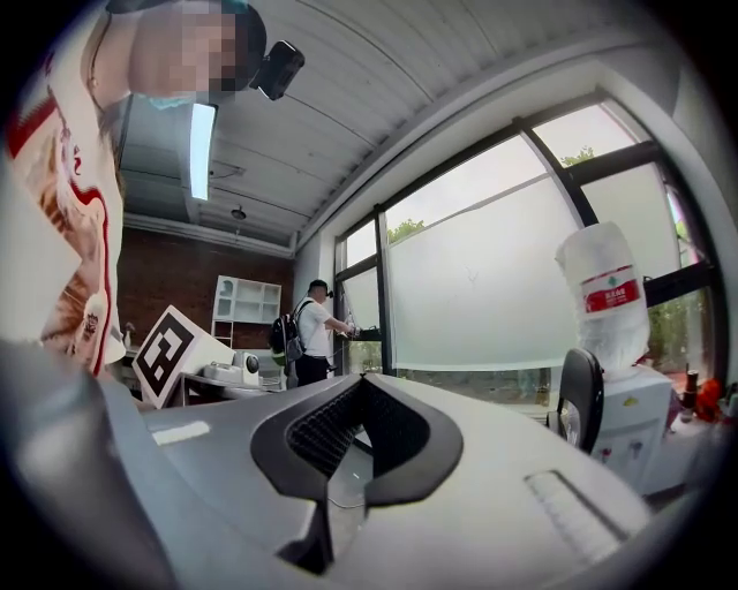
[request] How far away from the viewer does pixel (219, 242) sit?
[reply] Around 217.2 cm.
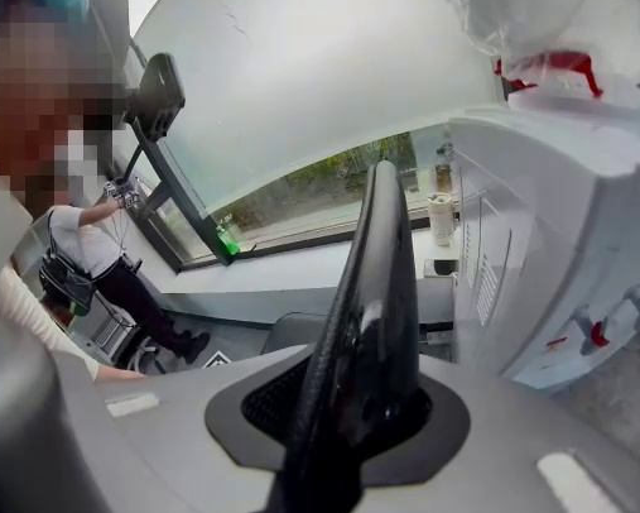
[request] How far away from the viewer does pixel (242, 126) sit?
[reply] Around 73.6 cm.
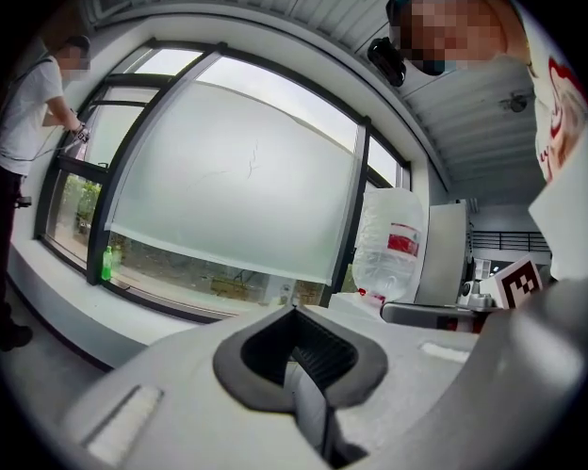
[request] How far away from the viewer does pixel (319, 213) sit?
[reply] Around 104.3 cm.
